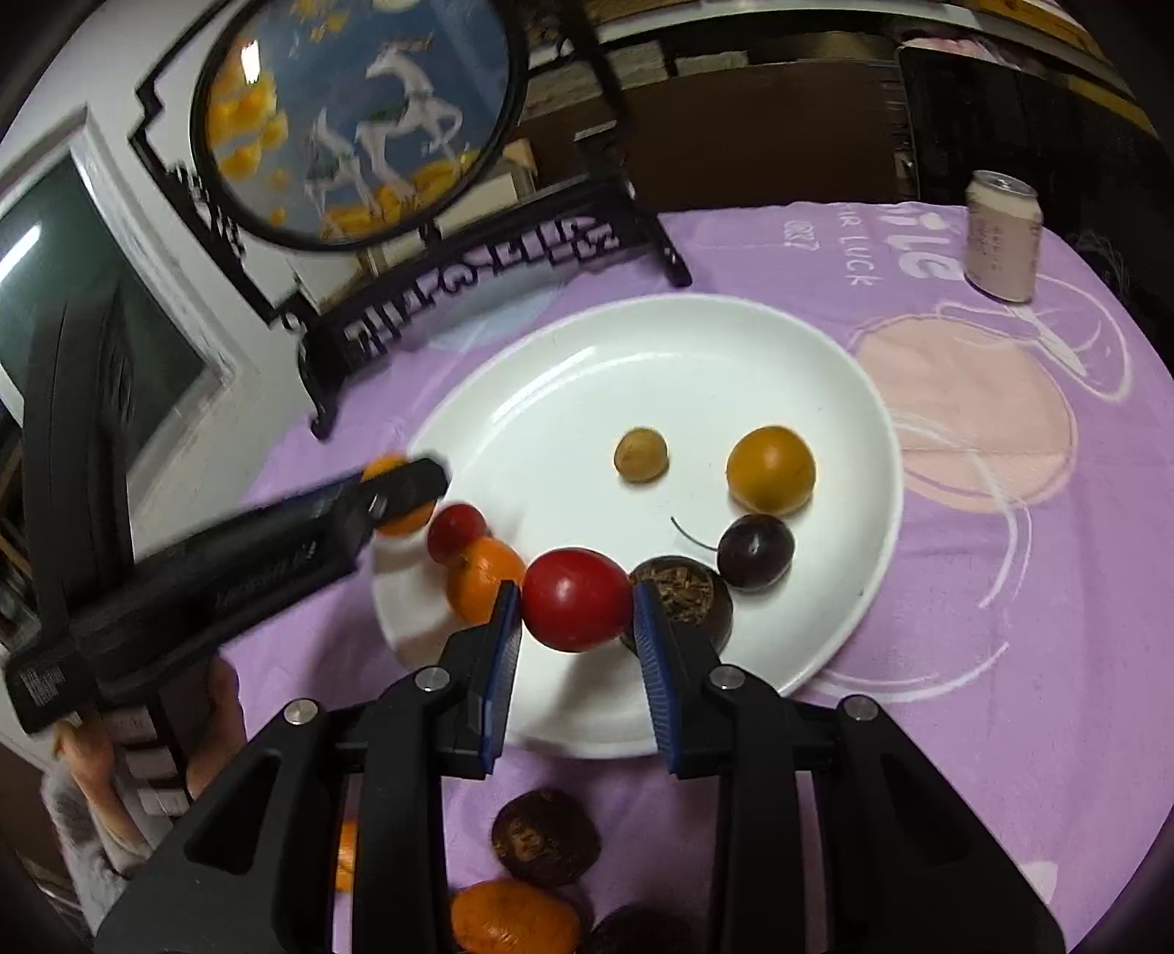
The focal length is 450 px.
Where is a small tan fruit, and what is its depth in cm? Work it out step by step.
Location: (640, 456)
Opposite edges: (635, 427), (645, 483)
Apparent size = √((645 − 635)² + (483 − 427)²) = 57 px
True size ≈ 2.7 cm
Distance = focal length × true size ÷ apparent size = 450 × 2.7 ÷ 57 = 21.3 cm
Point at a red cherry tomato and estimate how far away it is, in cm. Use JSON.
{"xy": [577, 599], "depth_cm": 11.3}
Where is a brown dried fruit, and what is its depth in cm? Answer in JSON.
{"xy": [687, 588], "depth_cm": 14.8}
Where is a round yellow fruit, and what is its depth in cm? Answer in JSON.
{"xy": [771, 470], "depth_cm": 16.2}
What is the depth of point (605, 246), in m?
0.388
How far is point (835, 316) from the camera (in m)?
0.253
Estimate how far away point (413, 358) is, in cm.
43.2
